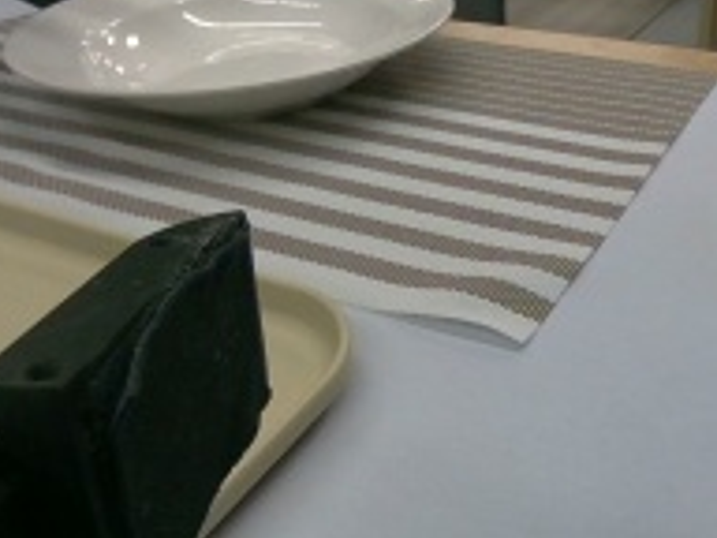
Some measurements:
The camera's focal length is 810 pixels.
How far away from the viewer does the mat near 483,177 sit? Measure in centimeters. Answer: 32.9 cm
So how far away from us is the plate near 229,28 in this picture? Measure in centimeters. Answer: 49.1 cm
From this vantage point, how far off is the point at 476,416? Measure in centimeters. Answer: 21.6 cm
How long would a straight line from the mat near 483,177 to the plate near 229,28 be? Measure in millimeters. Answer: 226 mm
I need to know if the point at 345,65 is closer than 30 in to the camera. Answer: yes
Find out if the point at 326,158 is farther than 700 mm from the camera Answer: no
